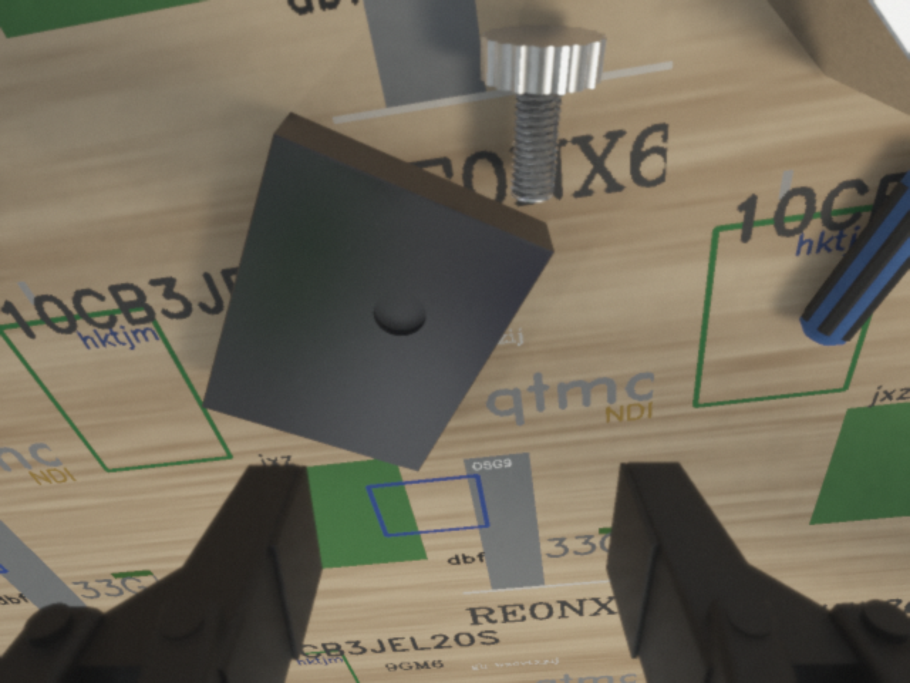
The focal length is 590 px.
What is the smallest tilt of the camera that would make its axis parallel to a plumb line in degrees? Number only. 37
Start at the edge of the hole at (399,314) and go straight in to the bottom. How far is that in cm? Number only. 0.3
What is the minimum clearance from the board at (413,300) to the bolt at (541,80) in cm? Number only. 0.9
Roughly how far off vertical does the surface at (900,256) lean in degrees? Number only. 83
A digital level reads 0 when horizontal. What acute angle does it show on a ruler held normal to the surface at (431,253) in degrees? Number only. 90
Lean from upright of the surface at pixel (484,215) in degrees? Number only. 1
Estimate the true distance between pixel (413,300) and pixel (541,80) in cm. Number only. 7.3
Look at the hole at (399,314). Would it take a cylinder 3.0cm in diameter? no
